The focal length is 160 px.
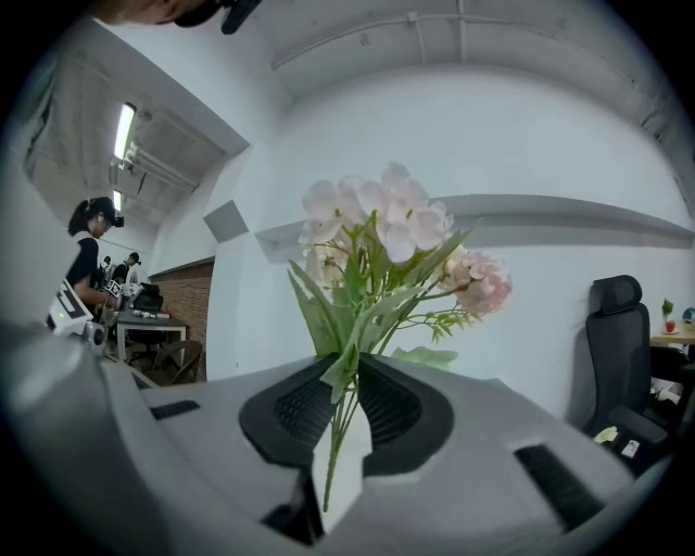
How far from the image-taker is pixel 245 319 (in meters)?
0.79

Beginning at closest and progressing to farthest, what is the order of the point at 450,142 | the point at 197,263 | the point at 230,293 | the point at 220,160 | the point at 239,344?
the point at 450,142 < the point at 239,344 < the point at 230,293 < the point at 197,263 < the point at 220,160

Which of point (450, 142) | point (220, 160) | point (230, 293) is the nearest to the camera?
point (450, 142)

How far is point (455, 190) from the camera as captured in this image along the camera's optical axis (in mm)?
515

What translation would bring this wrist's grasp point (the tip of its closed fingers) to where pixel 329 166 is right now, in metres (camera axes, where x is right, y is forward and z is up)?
(-0.093, 0.661, 0.616)

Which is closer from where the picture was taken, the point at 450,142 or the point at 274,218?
the point at 450,142

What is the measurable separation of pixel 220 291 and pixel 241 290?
0.750ft

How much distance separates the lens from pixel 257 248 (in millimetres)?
907

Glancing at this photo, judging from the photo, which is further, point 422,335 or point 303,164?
point 303,164

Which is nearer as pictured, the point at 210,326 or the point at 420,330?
the point at 420,330

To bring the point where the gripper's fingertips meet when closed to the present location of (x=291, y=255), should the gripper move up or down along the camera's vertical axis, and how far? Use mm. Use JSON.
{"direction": "up", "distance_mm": 162}

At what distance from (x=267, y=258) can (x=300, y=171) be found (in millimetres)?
570

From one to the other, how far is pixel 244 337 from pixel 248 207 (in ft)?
2.42

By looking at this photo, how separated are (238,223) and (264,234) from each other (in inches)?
7.12

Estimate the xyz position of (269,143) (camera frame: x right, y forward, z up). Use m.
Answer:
(-0.605, 0.992, 1.001)

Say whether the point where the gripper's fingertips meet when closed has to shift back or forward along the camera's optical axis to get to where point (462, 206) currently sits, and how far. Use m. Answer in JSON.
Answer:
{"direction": "forward", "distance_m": 0.464}

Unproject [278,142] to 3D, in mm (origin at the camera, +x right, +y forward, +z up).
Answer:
(-565, 1054, 1060)

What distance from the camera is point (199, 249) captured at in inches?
50.19

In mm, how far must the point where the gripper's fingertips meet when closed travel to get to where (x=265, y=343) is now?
984

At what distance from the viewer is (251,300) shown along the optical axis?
83.7 cm

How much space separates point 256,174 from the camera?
0.89m

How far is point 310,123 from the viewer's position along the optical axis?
3.192 ft

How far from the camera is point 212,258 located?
1.18 m

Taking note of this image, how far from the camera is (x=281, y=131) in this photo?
1098 millimetres

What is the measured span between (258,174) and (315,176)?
453 millimetres

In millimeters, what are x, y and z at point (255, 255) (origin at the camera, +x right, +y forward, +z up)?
(-550, 892, 108)

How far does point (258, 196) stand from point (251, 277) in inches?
20.47
